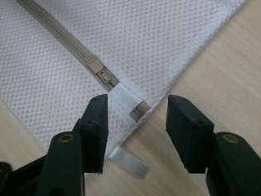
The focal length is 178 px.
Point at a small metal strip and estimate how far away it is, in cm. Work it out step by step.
Position in the image: (130, 162)
Endpoints: (113, 151), (146, 174)
Apparent size = √((146 - 113)² + (174 - 151)²) = 40 px
Physical size ≈ 3.1 cm
Depth = focal length × physical size / apparent size = 178 × 3.1 / 40 = 13.8 cm
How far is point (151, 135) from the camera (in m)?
0.142
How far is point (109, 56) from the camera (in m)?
0.157
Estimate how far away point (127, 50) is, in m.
0.155
